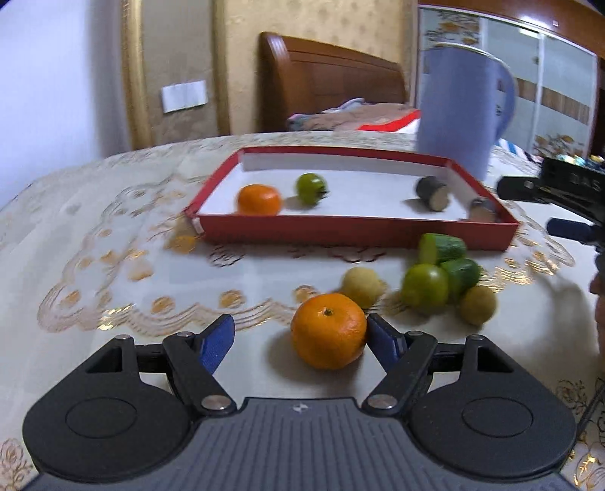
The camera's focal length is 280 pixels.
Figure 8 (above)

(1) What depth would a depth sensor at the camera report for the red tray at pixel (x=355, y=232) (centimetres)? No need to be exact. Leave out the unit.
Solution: 24
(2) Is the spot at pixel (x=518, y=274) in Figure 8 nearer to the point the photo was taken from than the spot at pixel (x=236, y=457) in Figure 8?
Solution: No
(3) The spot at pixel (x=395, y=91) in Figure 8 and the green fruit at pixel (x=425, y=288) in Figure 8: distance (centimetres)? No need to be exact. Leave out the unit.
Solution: 247
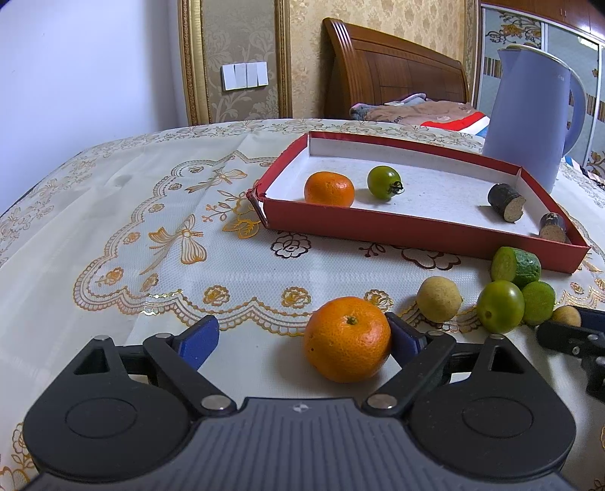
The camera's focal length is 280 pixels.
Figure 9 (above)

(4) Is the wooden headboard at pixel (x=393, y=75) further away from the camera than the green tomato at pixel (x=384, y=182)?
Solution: Yes
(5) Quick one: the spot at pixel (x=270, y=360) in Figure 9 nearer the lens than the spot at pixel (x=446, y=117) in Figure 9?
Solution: Yes
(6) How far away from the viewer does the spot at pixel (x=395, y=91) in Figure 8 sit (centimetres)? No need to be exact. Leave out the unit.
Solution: 206
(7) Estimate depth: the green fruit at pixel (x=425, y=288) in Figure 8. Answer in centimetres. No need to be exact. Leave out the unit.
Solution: 17
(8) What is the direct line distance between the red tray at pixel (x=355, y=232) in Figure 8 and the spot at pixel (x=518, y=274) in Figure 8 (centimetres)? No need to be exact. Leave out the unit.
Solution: 17
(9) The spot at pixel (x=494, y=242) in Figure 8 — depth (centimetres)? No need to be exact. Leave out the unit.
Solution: 24
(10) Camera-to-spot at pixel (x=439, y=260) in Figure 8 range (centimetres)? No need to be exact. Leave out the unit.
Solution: 20
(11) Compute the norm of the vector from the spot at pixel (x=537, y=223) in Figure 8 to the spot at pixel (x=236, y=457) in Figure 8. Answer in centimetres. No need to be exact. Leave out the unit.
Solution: 44
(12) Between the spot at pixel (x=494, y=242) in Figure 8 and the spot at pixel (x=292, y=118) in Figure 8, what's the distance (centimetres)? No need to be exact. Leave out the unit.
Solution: 106
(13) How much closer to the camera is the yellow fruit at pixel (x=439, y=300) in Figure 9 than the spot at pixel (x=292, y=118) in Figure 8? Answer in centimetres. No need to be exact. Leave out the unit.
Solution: 96
